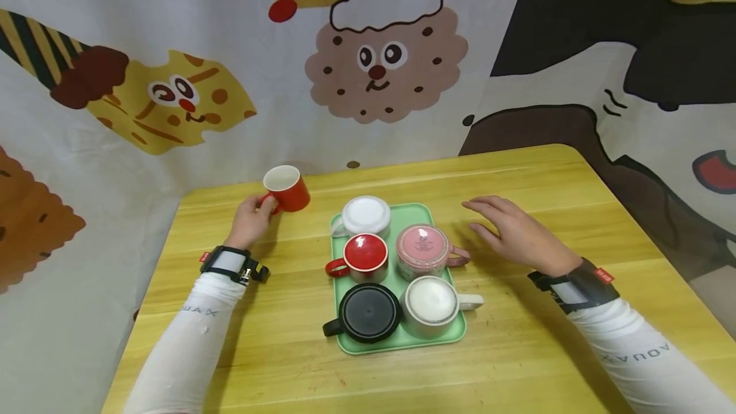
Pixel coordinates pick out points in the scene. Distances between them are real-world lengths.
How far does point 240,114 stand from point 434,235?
0.426 meters

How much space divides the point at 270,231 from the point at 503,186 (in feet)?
1.795

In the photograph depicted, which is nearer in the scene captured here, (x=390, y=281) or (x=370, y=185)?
(x=390, y=281)

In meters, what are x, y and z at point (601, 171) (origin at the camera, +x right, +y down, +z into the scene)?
(0.542, -0.092, 0.616)

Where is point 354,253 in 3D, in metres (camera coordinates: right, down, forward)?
(-0.016, 0.085, 0.451)

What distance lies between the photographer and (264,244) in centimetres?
58.7

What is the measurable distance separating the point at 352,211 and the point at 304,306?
0.216m

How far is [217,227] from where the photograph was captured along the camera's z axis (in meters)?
0.637

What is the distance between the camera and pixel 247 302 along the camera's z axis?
51.5 cm

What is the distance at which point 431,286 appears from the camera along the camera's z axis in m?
0.388

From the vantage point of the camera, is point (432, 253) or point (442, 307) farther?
point (432, 253)

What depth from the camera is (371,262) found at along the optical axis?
1.448 feet

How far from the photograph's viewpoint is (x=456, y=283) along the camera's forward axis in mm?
506

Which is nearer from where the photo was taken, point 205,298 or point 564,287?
point 564,287

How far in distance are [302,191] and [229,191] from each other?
0.202 m

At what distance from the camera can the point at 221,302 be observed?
0.417 meters

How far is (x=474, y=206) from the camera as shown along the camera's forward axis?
0.456 metres

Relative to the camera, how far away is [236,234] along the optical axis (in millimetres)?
471

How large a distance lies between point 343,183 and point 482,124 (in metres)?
0.352

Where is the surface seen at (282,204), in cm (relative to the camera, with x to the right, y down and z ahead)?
(-19.1, -0.7, 63.0)

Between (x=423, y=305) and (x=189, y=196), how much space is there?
0.620 meters

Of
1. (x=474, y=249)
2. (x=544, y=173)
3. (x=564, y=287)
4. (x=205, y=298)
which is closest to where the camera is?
(x=564, y=287)

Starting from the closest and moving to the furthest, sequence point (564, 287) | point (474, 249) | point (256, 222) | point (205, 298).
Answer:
point (564, 287) → point (205, 298) → point (256, 222) → point (474, 249)
